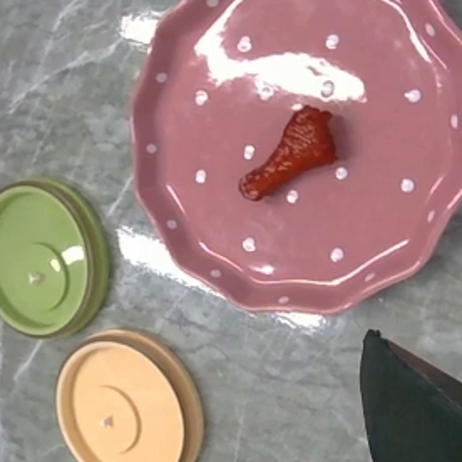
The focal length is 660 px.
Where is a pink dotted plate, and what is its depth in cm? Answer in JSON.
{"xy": [318, 20], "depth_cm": 34.3}
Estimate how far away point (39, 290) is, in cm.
46.3
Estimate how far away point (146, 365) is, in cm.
42.7
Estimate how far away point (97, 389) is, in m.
0.450
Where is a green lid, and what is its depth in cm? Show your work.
Position in the image: (42, 255)
Opposite edges: (42, 179), (42, 335)
Apparent span = 335 - 179 = 156 px
Physical span ≈ 10.9 cm
Depth = focal length × physical span / apparent span = 660 × 10.9 / 156 = 46.1 cm
